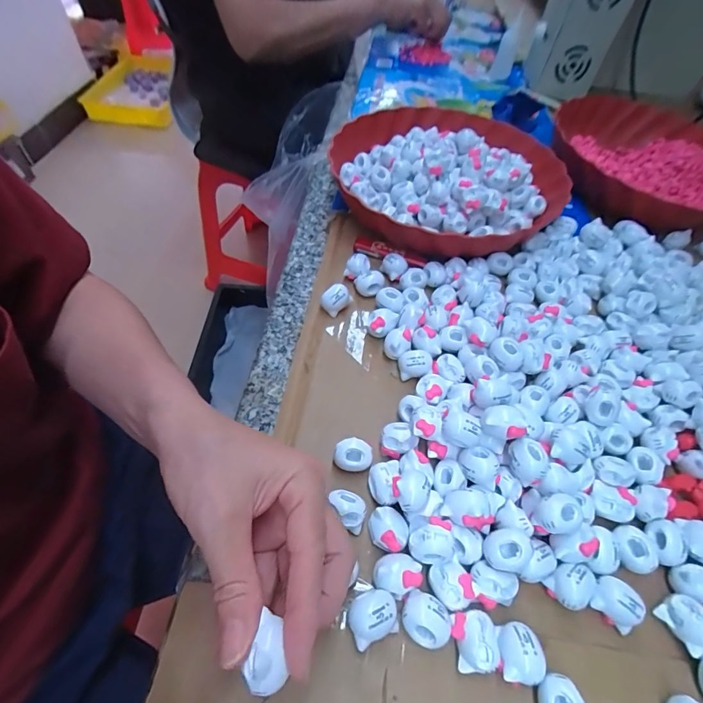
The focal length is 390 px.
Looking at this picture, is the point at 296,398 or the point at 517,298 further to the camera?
the point at 517,298

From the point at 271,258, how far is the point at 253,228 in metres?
0.846

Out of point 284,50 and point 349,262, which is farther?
point 284,50

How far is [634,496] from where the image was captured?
0.250 metres

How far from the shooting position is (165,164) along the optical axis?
1.744 metres

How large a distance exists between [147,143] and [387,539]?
204.3 cm

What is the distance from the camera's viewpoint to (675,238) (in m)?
0.422

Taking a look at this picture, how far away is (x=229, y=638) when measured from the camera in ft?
0.507

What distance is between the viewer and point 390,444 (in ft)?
0.868

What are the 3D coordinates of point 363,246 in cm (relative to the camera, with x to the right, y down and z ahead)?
(1.2, -10.3, 38.7)

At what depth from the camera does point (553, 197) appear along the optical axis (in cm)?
41.3

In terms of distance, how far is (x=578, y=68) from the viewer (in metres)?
0.597

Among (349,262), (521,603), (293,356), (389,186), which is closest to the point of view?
(521,603)

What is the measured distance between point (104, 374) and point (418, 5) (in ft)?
2.427

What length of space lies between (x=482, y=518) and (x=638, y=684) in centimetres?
11.4

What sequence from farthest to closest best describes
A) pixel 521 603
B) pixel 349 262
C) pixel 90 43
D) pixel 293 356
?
pixel 90 43
pixel 349 262
pixel 293 356
pixel 521 603

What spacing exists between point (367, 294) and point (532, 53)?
0.612 m

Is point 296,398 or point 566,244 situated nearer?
point 296,398

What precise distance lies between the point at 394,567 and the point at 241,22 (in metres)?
0.784

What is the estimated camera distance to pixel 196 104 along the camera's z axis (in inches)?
34.42

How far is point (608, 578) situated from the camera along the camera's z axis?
227 millimetres

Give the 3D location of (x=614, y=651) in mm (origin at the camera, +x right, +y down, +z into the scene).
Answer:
(144, 164, 216)

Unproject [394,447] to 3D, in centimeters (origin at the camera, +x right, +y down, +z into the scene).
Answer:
(2.9, 6.4, 26.4)
